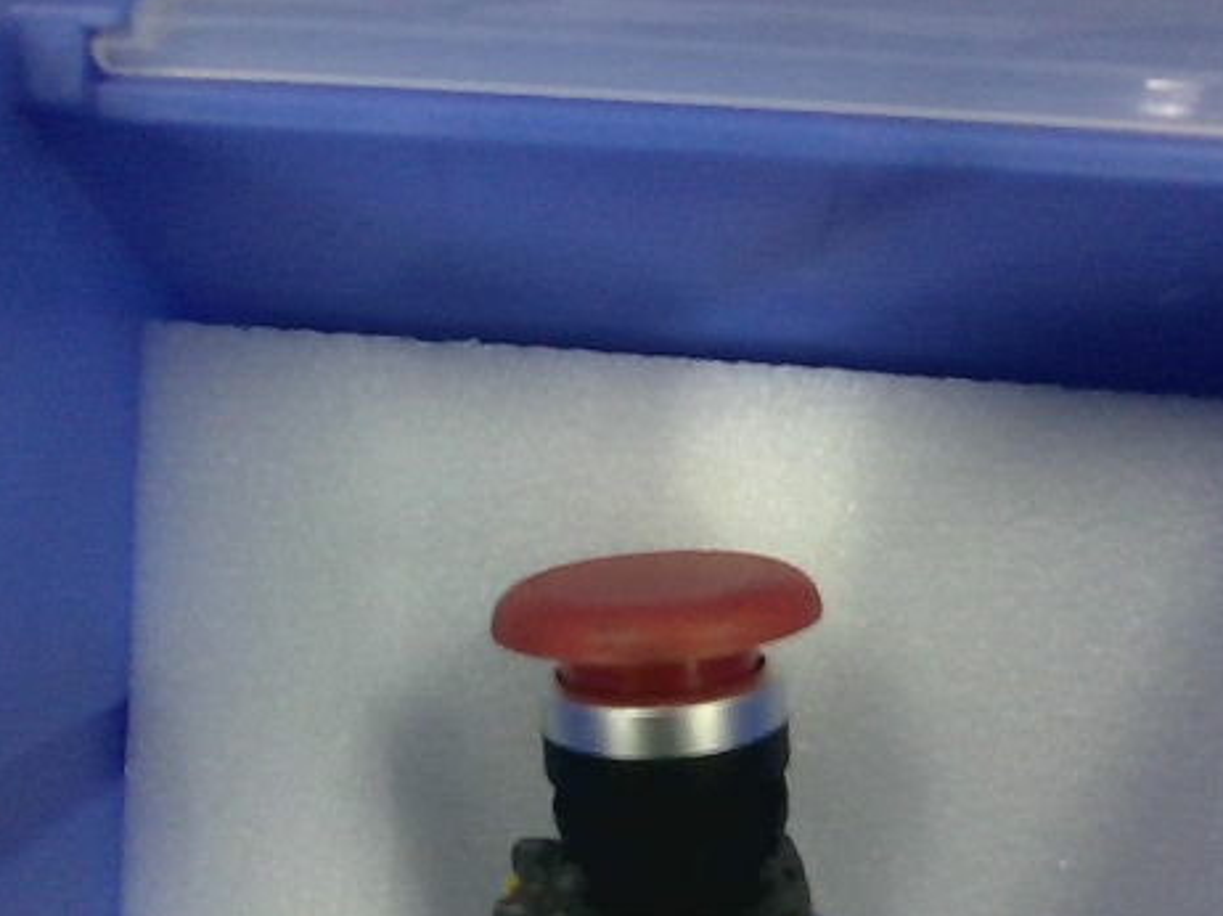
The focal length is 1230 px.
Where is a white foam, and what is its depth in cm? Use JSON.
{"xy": [1102, 687], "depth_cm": 16.7}
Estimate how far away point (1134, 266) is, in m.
0.14
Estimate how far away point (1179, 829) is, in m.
0.17
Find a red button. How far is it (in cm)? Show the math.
Location: (641, 628)
Edges: (493, 627), (800, 627)
Span in pixels = 800 - 493 = 307 px
Real span ~ 3.7 cm
Distance = focal length * real span / span in pixels = 1230 * 3.7 / 307 = 14.8 cm
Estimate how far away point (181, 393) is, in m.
0.17
